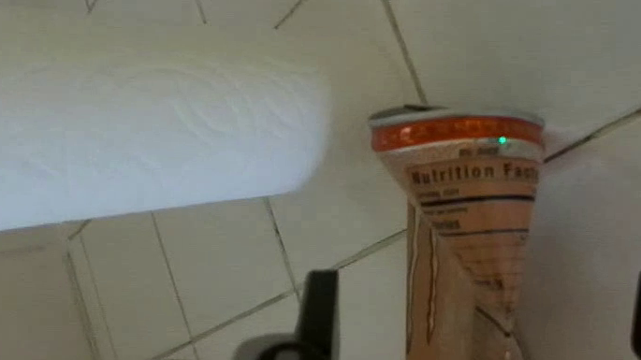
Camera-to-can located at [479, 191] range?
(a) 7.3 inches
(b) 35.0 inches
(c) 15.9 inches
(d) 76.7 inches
(a)
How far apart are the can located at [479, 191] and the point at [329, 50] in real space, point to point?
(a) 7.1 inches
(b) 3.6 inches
(b)
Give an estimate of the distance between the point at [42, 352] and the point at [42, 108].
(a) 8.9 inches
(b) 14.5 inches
(b)
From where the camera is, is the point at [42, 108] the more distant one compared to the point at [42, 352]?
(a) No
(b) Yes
(a)
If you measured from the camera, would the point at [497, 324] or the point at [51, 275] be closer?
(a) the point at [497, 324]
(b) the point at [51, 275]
(a)
